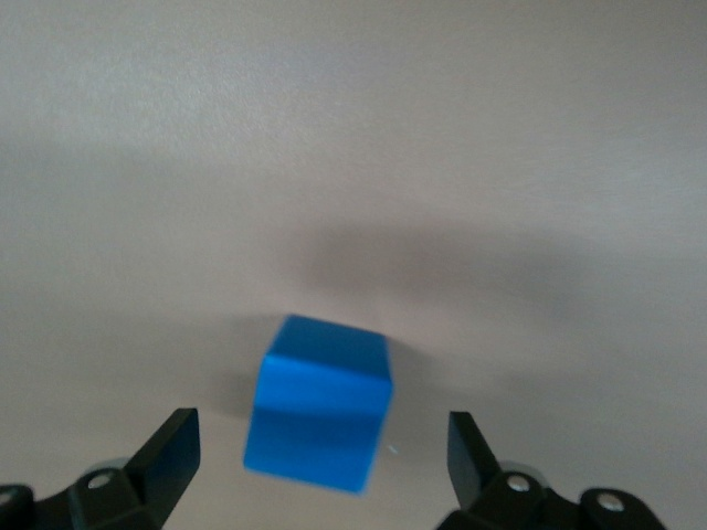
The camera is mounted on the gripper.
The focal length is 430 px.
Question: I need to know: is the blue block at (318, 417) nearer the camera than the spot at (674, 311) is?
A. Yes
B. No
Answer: A

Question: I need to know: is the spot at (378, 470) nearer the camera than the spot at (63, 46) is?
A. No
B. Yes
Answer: A

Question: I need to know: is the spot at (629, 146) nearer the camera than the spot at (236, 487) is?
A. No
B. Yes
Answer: B

